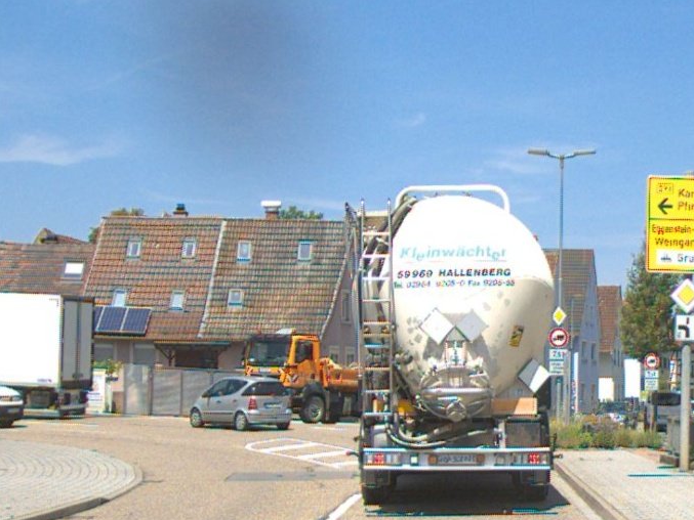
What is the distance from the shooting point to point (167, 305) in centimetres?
7234

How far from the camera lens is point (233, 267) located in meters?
73.6

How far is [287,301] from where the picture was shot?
72183mm

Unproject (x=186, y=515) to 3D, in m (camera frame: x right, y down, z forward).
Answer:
(-2.04, 3.09, 21.19)

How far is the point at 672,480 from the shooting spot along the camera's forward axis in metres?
24.3

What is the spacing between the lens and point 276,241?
74.4 meters

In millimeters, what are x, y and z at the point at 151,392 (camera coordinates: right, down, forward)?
(-7592, 4968, 65650)

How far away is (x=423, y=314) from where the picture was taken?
64.3ft

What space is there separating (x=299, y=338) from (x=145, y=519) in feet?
123

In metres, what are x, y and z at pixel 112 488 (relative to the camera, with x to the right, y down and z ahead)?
(-3.69, 3.46, 26.54)

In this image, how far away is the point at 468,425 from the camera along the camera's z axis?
2231 cm

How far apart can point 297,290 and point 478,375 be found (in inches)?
2096

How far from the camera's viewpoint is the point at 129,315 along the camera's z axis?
7181 cm

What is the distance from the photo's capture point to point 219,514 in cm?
2108

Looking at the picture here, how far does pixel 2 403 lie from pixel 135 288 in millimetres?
22493

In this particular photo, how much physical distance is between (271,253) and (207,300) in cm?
364
